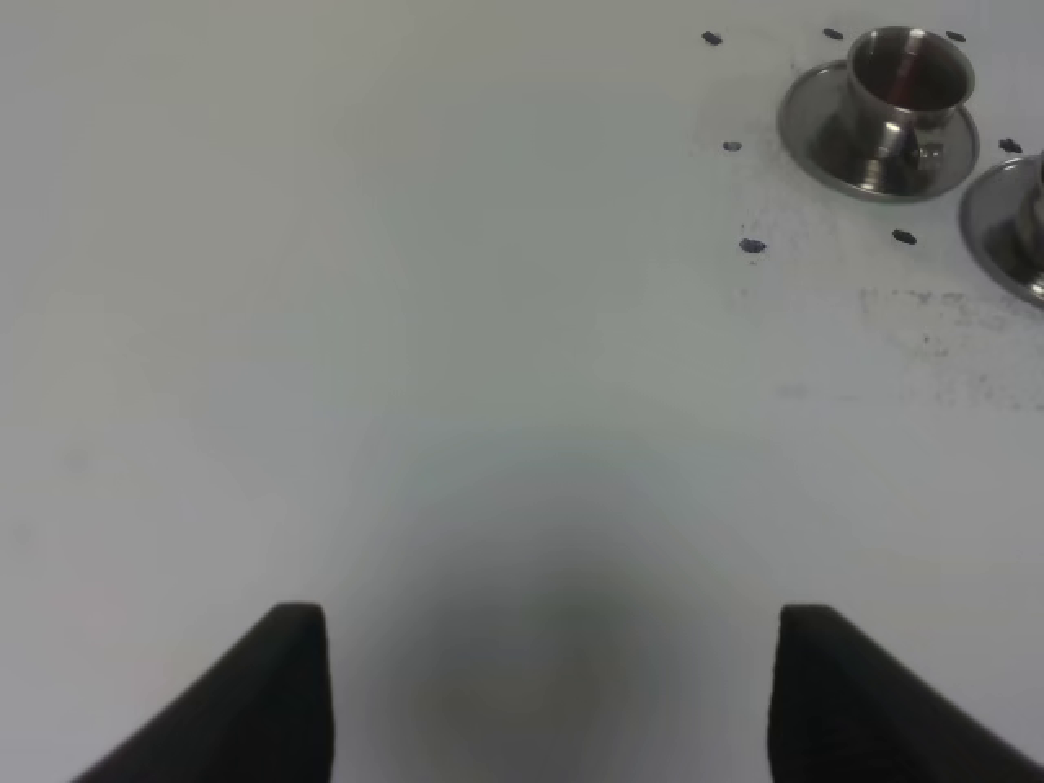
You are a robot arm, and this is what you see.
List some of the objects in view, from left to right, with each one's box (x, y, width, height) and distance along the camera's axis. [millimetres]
metal saucer: [778, 60, 201, 142]; 471 mm
metal cup: [840, 26, 135, 144]; 458 mm
metal saucer: [959, 157, 85, 150]; 452 mm

